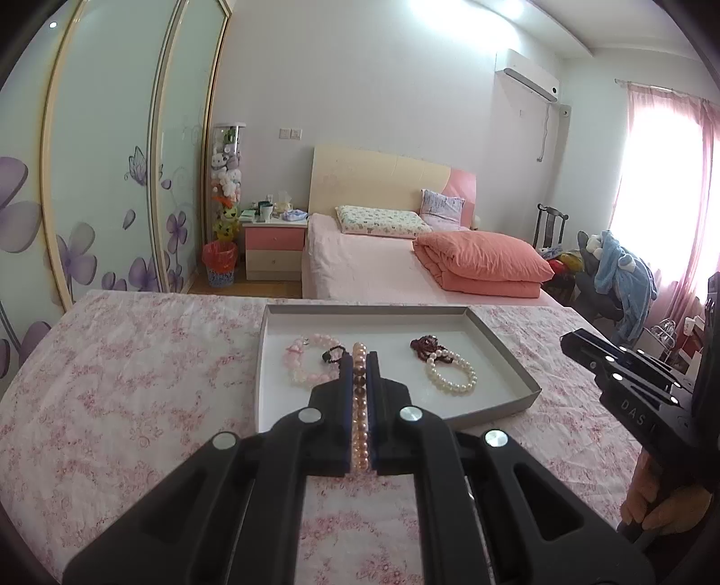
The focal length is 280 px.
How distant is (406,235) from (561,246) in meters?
1.676

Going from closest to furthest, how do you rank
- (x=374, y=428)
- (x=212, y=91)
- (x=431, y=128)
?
(x=374, y=428) → (x=212, y=91) → (x=431, y=128)

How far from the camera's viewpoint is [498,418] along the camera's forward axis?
0.278m

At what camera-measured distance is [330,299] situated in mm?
1105

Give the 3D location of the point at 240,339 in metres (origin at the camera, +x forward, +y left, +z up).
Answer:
(0.349, 0.161, -0.062)

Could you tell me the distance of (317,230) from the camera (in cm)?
183.9

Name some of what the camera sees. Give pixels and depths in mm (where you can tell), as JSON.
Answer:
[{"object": "grey tray", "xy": [480, 348], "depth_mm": 400}, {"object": "pale pink bead bracelet", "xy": [299, 365]}, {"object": "pink pearl bracelet", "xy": [359, 404]}, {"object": "dark red bracelet", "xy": [427, 348]}, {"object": "white pearl bracelet", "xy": [449, 376]}]

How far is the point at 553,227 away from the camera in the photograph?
222.4cm

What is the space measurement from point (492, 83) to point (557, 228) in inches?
64.68

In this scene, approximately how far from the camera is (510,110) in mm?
2044

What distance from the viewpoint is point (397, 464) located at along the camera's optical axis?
0.205 ft

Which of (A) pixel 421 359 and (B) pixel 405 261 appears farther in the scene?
(B) pixel 405 261

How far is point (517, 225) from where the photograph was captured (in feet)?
8.890

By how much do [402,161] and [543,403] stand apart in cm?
219.8

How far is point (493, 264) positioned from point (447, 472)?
136.7 cm

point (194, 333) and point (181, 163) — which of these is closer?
point (194, 333)

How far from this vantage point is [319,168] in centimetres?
199.5

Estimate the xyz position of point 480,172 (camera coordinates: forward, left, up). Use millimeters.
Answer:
(2334, -1191, 1190)
